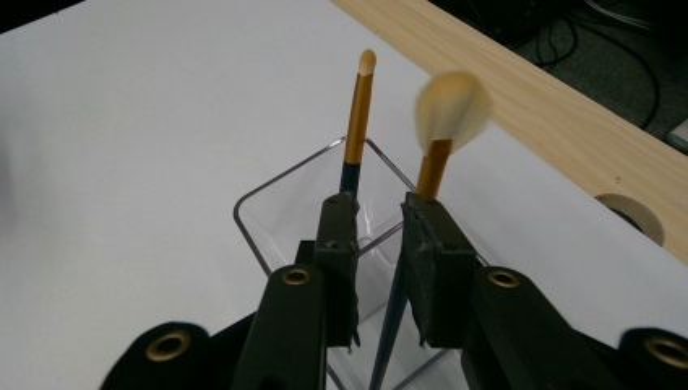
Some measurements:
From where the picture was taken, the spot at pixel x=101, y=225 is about 26.2 cm away.
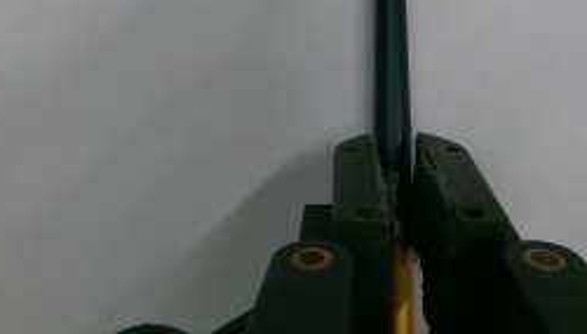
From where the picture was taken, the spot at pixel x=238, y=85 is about 11.6 cm away.
